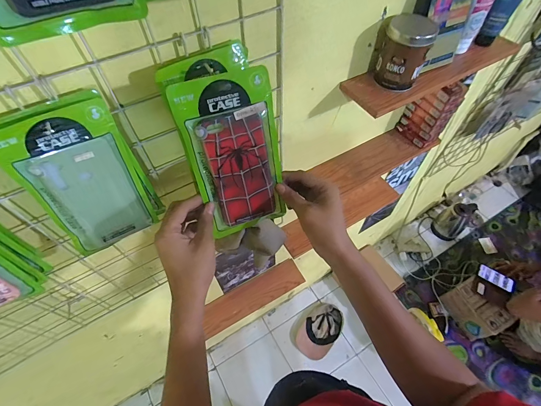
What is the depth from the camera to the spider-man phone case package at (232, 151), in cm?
36.5
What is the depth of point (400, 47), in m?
0.45
